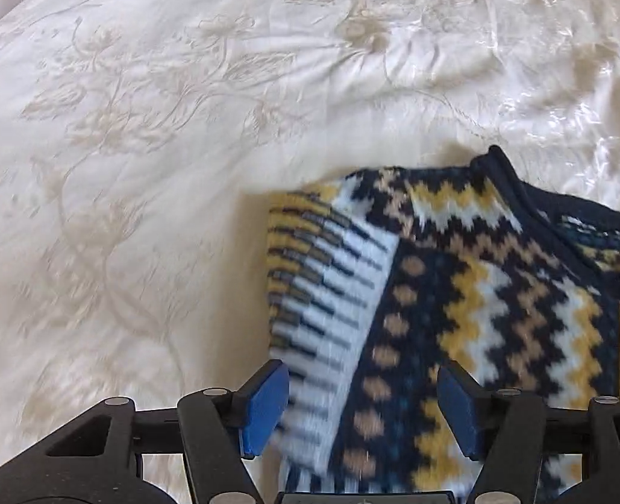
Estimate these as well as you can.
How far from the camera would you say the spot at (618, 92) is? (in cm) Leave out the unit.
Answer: 38.5
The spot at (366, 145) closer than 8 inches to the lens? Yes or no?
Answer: no
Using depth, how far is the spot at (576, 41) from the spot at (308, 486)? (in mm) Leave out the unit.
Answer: 578
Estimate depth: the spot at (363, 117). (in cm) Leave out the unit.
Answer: 32.1
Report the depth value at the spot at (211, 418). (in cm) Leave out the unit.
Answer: 8.9
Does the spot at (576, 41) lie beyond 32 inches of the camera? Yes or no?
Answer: no
